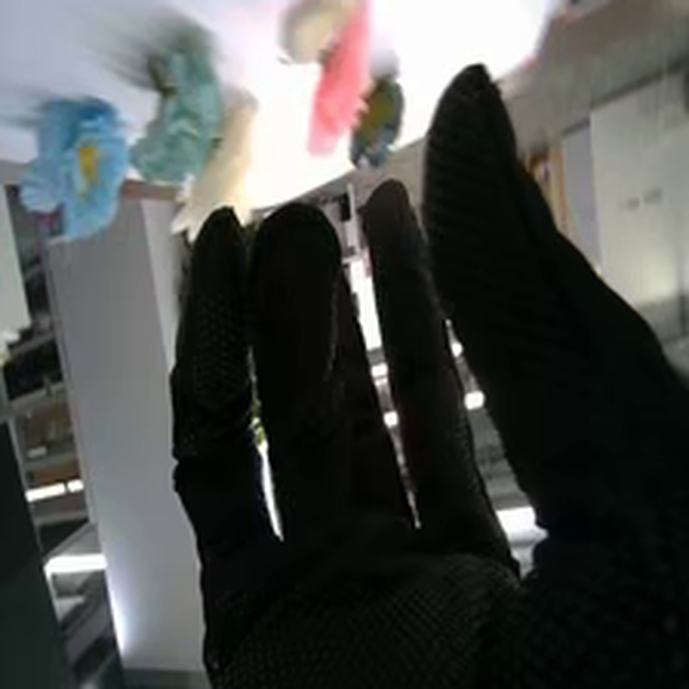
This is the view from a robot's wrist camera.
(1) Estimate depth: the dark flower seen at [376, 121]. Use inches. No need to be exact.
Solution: 10 in
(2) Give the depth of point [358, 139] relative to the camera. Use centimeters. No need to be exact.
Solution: 27 cm
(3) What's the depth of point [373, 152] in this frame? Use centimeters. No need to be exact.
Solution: 27 cm
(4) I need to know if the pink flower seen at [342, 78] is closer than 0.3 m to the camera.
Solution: Yes
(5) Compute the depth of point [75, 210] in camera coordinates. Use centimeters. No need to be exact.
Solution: 20 cm
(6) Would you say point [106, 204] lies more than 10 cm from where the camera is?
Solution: Yes
